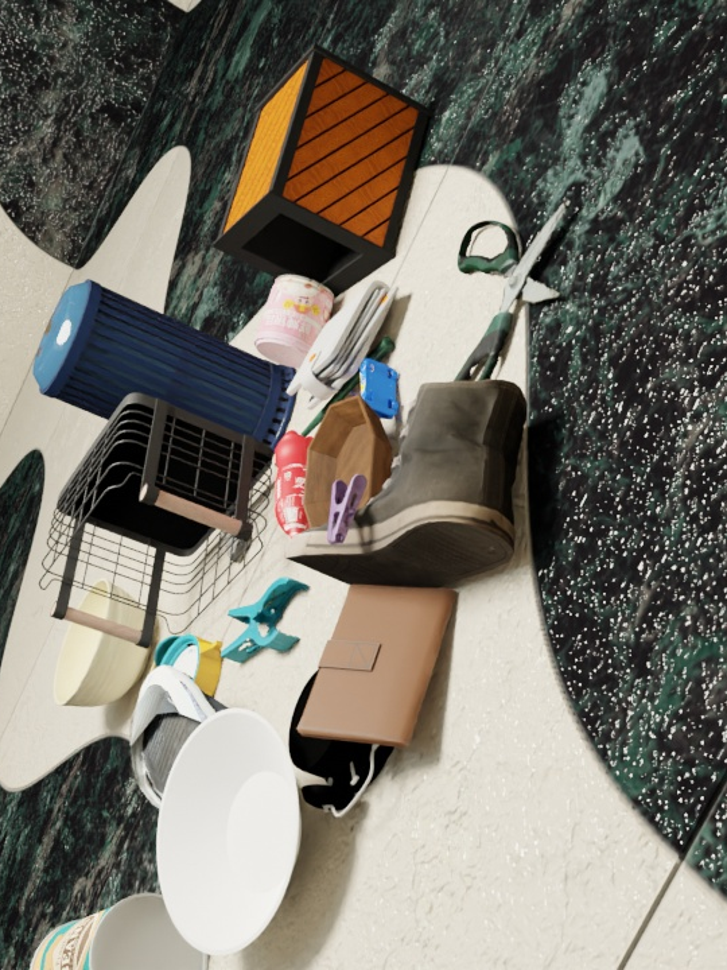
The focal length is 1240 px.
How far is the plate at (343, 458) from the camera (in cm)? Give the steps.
Edge pixels: (337, 401), (324, 528)
Actual size across the view: about 10.7 cm
Size in the image = sqrt((337 - 324)^2 + (528 - 401)^2) = 128 px
Distance = focal length * actual size / size in the image = 1240 * 10.7 / 128 = 103.7 cm
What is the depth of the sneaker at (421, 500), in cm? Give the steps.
Edge pixels: (287, 548), (513, 546)
Actual size across the view: about 16.3 cm
Size in the image = sqrt((513 - 287)^2 + (548 - 546)^2) = 226 px
Distance = focal length * actual size / size in the image = 1240 * 16.3 / 226 = 89.4 cm
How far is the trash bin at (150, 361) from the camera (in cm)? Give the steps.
Edge pixels: (48, 328), (281, 432)
Actual size across the view: about 26.8 cm
Size in the image = sqrt((281 - 48)^2 + (432 - 328)^2) = 255 px
Distance = focal length * actual size / size in the image = 1240 * 26.8 / 255 = 130.3 cm
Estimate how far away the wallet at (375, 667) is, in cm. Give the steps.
Edge pixels: (402, 588), (351, 742)
Actual size across the view: about 11.2 cm
Size in the image = sqrt((402 - 351)^2 + (742 - 588)^2) = 162 px
Distance = focal length * actual size / size in the image = 1240 * 11.2 / 162 = 85.7 cm
